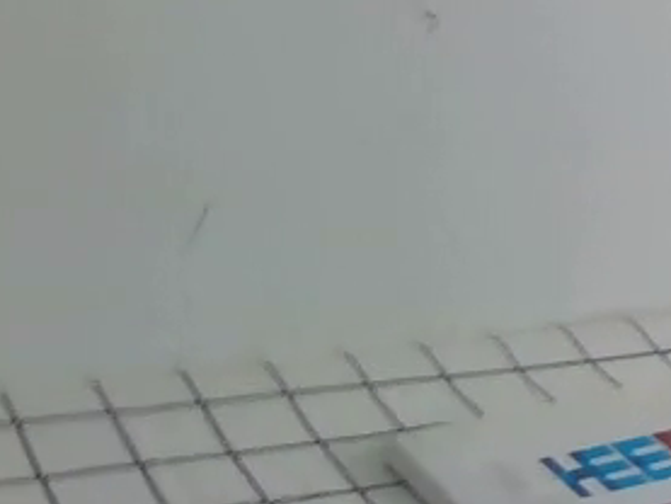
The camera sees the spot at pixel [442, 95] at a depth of 73.6 cm.
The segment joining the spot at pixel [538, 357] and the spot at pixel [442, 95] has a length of 18.1 cm.
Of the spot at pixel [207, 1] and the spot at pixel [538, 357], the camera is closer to the spot at pixel [207, 1].
